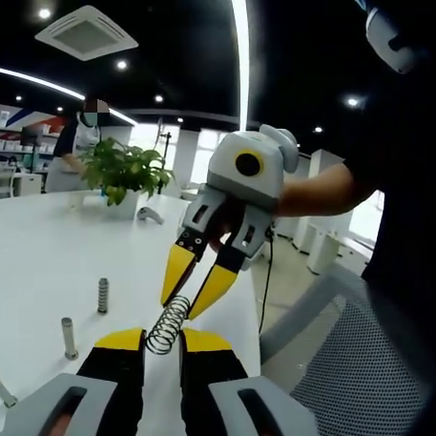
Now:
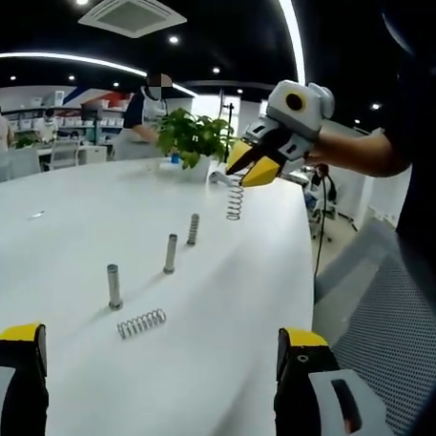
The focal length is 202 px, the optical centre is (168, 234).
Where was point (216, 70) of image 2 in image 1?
[158, 98]
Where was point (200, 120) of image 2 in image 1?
[130, 151]
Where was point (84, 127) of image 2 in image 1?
[23, 152]
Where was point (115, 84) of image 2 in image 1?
[59, 109]
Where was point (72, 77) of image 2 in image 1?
[19, 98]
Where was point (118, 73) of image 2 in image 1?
[64, 98]
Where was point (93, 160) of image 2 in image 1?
[27, 190]
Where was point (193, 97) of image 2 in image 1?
[132, 126]
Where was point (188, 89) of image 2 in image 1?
[129, 117]
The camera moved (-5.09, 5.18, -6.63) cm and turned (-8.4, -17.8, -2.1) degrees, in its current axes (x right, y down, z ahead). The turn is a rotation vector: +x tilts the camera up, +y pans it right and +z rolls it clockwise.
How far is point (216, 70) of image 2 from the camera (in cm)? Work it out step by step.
Match in image 1: (158, 98)
Lens distortion: too large to triangulate
Depth by eye ~ 347.4 cm
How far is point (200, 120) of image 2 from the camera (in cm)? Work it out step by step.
Match in image 1: (130, 151)
Lens distortion: too large to triangulate
Depth by eye ~ 79.0 cm
